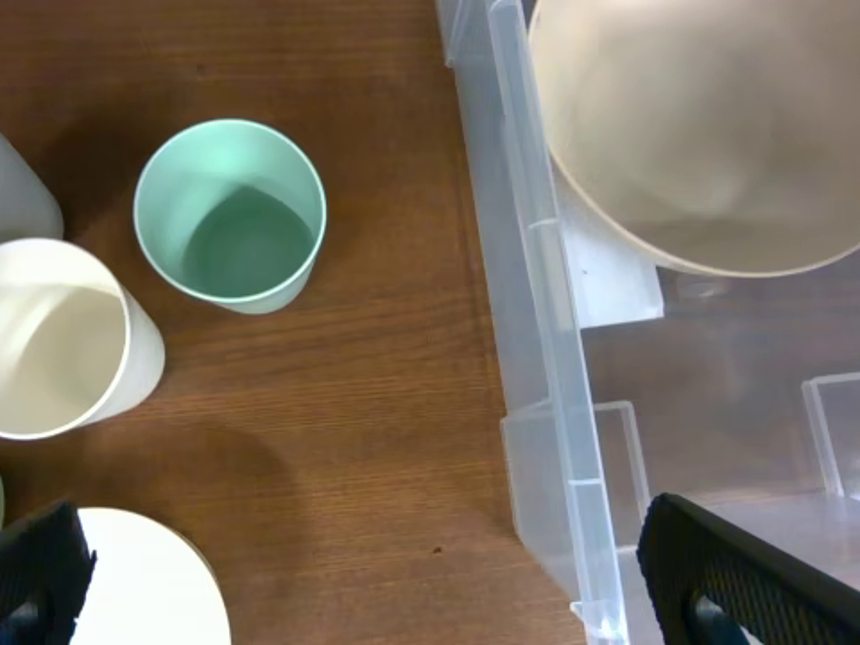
- Should a rope on the white cup at (43,343) be pulled leftwards to centre it in the frame? Answer in JSON.
- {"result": "no"}
- If a flashlight at the white cup at (43,343) were aimed straight at the green cup at (228,196), which way across the photo would its beam point, left or right? Answer in JSON.
- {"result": "right"}
- A caption banner slides in from one edge of the photo. From which edge, bottom or top, must it come to cover the white cup at (43,343) before the green cup at (228,196)? Answer in JSON.
- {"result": "bottom"}
- If the picture loses rows of pixels from its top, does the white cup at (43,343) outlast the green cup at (228,196)? Answer in JSON.
- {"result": "yes"}
- If this picture were projected onto a screen, which side would the green cup at (228,196) be on for the audience in front: right or left? Answer in JSON.
- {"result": "left"}
